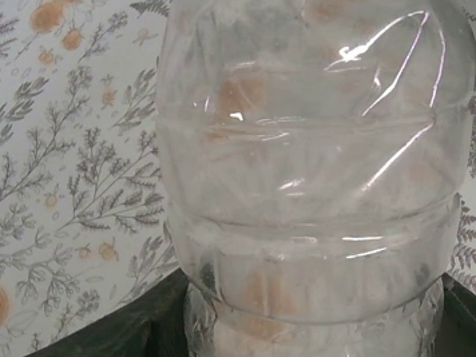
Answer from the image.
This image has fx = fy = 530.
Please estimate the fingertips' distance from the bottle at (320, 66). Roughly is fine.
around 7 centimetres
